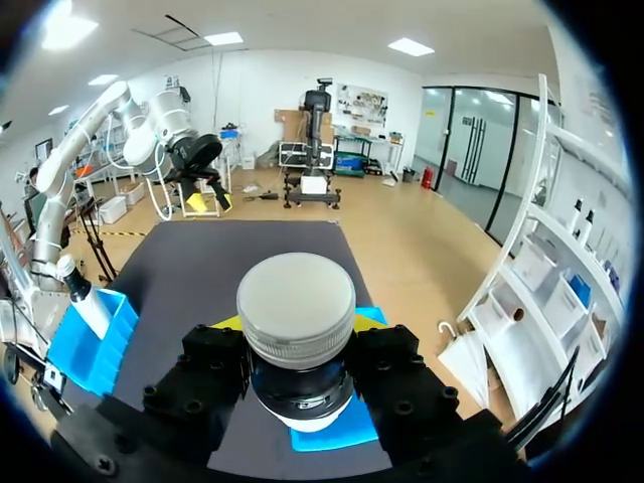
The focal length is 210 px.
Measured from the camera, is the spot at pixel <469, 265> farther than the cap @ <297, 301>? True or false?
True.
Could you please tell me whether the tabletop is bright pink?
No, the tabletop is dark grey.
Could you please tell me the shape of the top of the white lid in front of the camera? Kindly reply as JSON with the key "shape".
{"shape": "round"}
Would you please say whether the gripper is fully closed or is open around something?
Open around a bottle.
